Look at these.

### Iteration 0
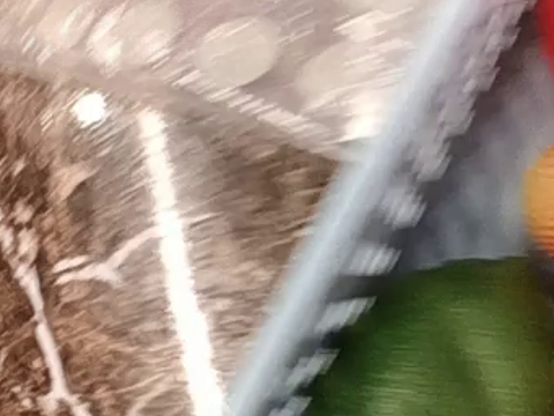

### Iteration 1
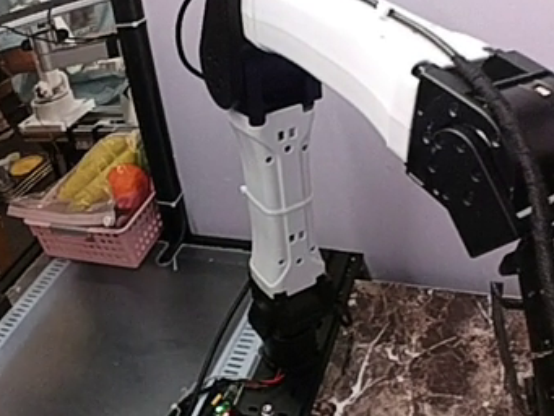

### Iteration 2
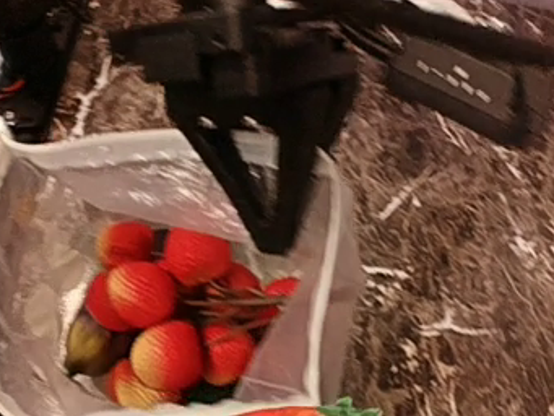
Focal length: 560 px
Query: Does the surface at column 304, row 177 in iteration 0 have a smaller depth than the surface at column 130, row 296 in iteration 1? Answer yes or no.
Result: yes
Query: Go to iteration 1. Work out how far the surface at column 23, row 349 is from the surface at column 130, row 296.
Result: 17.7 cm
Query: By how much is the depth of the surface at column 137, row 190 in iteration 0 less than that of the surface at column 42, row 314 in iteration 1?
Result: 57.3 cm
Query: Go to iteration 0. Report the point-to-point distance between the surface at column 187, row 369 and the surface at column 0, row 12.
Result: 18.5 cm
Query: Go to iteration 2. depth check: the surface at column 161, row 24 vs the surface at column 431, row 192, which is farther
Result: the surface at column 431, row 192
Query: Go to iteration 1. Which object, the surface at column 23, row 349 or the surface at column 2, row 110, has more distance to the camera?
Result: the surface at column 2, row 110
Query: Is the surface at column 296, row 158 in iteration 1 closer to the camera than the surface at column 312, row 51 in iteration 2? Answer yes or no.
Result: no
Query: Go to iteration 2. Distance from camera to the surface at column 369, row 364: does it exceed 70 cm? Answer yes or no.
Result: no
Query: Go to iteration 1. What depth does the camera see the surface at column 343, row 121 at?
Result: 72.4 cm
